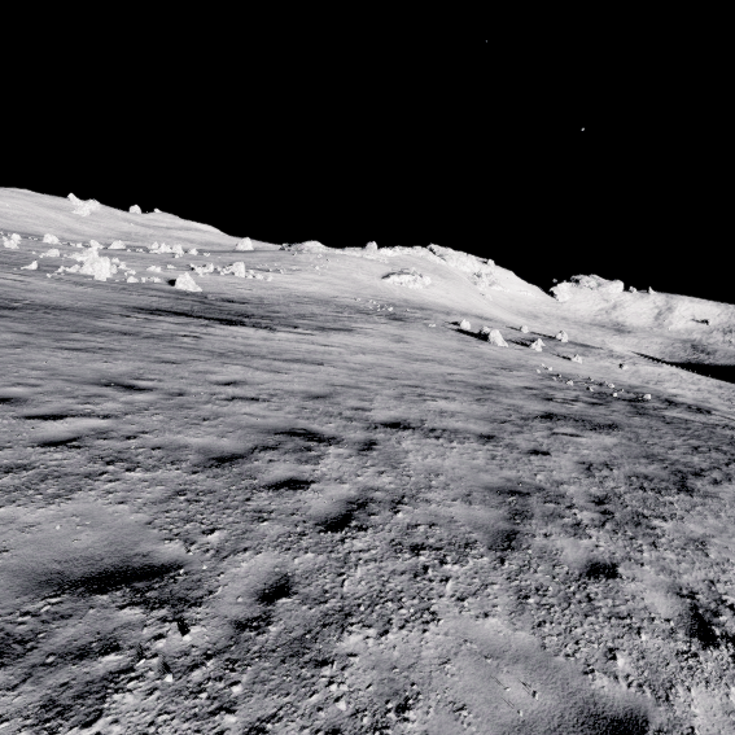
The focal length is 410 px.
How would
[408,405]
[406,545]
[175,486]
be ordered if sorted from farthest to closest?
[408,405], [175,486], [406,545]

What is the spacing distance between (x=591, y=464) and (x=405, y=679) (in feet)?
23.9

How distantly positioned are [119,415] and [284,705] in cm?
578

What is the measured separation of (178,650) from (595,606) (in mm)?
4090

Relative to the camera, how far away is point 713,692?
367 cm

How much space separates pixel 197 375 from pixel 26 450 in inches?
188

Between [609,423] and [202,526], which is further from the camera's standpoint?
[609,423]

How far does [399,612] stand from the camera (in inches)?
156

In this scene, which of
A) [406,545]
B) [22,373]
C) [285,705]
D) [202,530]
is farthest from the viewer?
[22,373]

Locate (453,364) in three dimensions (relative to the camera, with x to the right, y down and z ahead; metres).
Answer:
(4.03, -0.14, 19.19)

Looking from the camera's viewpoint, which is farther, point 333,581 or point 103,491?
point 103,491

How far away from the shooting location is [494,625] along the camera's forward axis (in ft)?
13.1

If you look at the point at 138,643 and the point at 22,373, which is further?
the point at 22,373

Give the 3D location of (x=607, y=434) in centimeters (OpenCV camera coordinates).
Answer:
(678, 189, 1153)

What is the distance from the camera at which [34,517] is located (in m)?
4.40

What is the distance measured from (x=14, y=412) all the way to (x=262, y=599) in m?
5.50

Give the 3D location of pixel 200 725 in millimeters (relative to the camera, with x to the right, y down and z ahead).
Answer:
(-1060, 2282, 2778)

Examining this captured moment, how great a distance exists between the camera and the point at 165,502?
501 cm

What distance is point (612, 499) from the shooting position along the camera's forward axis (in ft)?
24.1

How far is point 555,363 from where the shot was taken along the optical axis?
95.6ft

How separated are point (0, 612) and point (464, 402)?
10.6 meters

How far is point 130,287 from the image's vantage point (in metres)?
26.3

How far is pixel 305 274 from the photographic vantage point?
57299 mm
